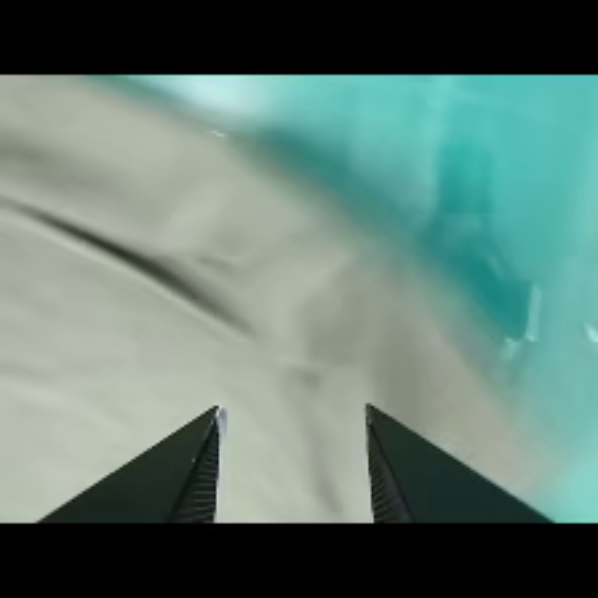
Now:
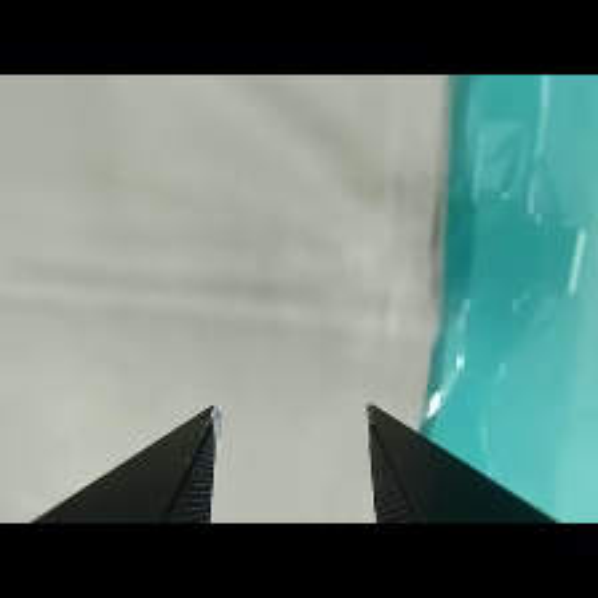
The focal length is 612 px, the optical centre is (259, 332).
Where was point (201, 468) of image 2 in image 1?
on the gripper
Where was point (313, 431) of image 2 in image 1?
out of view
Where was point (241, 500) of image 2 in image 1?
out of view
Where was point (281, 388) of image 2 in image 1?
out of view
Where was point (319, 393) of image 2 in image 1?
out of view
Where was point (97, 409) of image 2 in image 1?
out of view
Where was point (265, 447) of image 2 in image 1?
out of view
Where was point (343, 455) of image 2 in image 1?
out of view
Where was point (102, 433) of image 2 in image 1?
out of view
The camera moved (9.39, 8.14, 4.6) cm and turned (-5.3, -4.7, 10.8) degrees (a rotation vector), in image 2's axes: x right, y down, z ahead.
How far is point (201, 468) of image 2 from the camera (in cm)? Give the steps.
In image 1: it moves with the camera, so can't triangulate
Estimated depth ≈ 14.5 cm
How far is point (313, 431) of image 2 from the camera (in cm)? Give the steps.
In image 1: out of view, so can't triangulate
Estimated depth ≈ 27.8 cm
